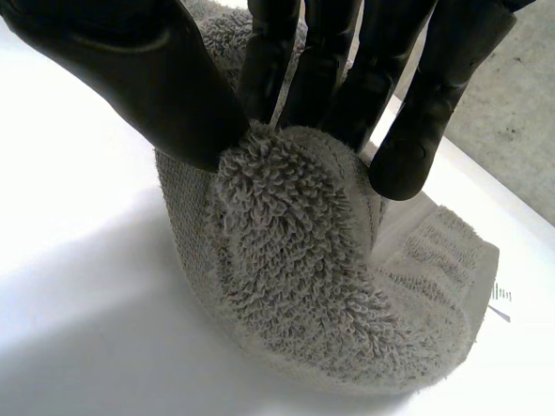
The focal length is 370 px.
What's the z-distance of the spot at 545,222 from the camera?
593 mm
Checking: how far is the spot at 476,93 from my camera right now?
648 mm
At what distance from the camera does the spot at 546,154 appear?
602 mm
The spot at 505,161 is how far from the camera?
640 mm
